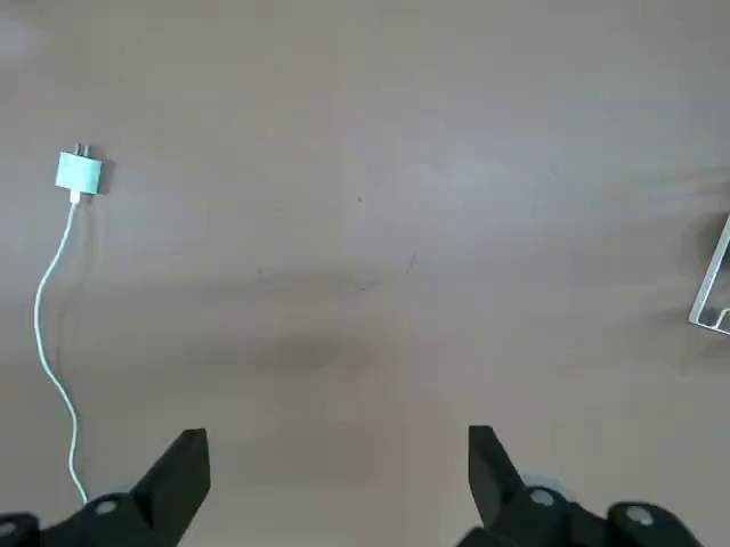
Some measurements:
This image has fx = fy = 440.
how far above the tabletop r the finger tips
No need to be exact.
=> 40 cm
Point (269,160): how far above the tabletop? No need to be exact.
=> 0 cm
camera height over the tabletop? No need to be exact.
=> 55 cm
